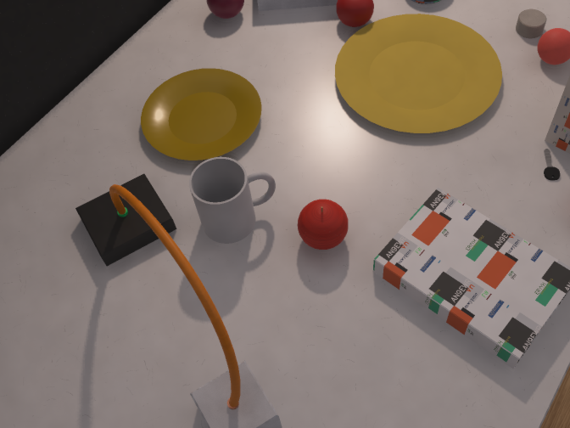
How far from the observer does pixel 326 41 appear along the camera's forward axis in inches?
45.32

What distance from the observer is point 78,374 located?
85.5 cm

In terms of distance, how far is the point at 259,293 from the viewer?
2.946 feet

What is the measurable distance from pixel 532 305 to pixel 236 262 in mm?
388

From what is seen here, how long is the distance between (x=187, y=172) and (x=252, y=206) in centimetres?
14.5

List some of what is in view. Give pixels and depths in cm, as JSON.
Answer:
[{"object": "cylinder", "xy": [531, 23], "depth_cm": 110.1}, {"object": "book", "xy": [475, 275], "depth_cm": 85.1}]

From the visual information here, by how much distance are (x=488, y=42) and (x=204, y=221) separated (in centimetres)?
56.1

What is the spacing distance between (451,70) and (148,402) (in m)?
0.69

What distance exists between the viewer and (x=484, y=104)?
1.03 meters

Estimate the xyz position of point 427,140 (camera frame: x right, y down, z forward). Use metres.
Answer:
(0.216, -0.111, 1.017)

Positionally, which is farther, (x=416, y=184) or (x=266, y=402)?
(x=416, y=184)

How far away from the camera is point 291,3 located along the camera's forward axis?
1.19 m

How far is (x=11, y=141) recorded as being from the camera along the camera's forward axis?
3.576 feet

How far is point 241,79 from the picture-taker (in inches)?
43.10

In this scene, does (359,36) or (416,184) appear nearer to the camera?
(416,184)

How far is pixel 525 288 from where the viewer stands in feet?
2.74

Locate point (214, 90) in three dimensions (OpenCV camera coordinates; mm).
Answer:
(-116, -202, 1100)

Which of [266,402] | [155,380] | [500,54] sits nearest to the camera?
[266,402]
